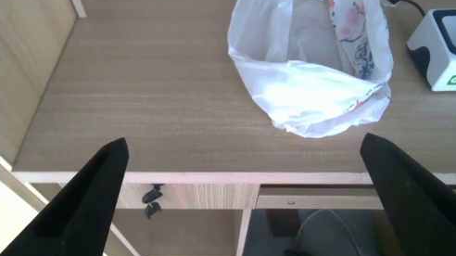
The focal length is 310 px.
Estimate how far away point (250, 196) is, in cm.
46.4
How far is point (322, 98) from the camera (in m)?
0.364
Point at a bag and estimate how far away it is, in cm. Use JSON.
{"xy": [310, 55], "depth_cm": 48.5}
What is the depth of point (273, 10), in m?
0.504
